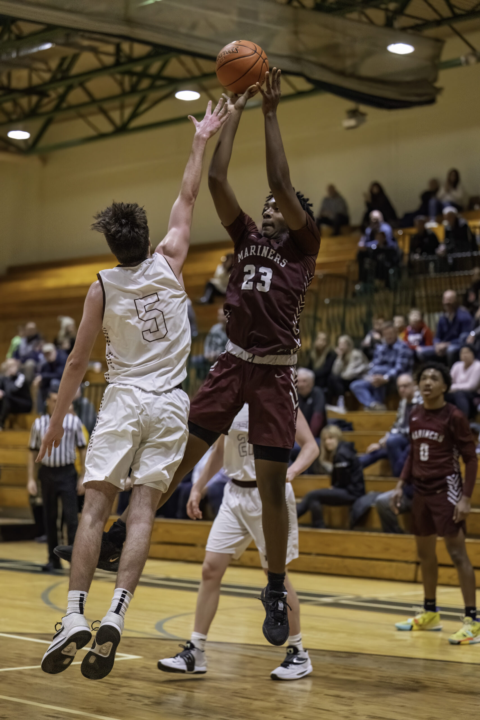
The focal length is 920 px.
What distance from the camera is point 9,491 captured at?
1288 cm

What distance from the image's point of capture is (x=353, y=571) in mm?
9078

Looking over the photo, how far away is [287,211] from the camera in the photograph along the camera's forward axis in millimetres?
4152

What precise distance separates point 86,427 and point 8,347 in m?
7.76

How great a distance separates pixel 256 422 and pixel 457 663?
7.29ft

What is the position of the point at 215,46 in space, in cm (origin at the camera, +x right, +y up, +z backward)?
(-27, 342, -998)

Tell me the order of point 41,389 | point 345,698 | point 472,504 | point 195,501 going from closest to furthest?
point 345,698 < point 195,501 < point 472,504 < point 41,389

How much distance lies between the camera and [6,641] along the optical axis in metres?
5.66

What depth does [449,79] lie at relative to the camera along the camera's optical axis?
16875 mm

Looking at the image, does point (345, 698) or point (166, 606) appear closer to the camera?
point (345, 698)

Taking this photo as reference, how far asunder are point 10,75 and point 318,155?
673cm

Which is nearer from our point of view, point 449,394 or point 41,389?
point 449,394

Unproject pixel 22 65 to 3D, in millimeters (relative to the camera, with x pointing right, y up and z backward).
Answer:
(-3281, 4452, -13844)

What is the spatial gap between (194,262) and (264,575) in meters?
11.0

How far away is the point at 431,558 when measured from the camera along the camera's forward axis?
6.49 metres

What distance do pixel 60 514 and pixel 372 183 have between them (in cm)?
928

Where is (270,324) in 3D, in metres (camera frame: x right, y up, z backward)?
(0.14, 0.16, -4.24)

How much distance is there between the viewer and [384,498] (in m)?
8.97

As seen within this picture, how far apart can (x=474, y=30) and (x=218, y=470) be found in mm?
13348

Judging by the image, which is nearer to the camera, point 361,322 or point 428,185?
point 361,322

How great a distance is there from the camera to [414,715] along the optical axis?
13.2 ft

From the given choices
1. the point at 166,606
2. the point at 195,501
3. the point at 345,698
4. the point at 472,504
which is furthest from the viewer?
the point at 472,504

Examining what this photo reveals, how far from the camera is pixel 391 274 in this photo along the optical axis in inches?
552
